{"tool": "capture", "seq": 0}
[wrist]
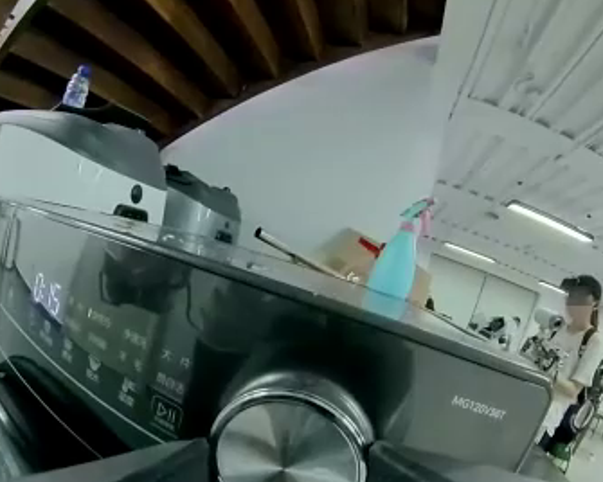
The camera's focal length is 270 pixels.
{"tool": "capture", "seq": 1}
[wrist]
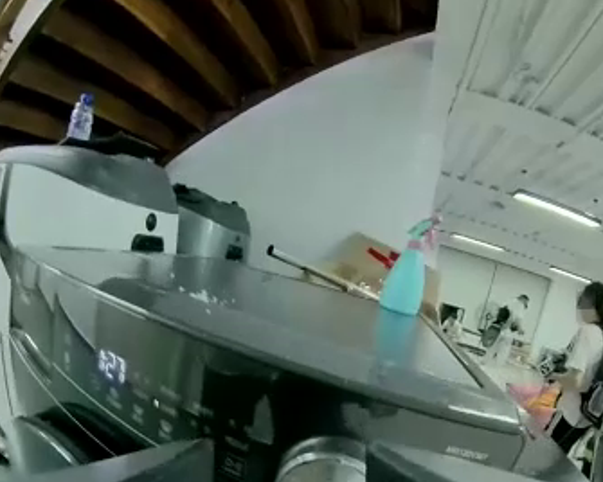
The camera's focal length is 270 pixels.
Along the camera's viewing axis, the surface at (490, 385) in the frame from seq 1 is 17 centimeters out.
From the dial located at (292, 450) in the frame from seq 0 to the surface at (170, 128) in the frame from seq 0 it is 215 centimeters.
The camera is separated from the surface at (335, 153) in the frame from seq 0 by 169 centimeters.
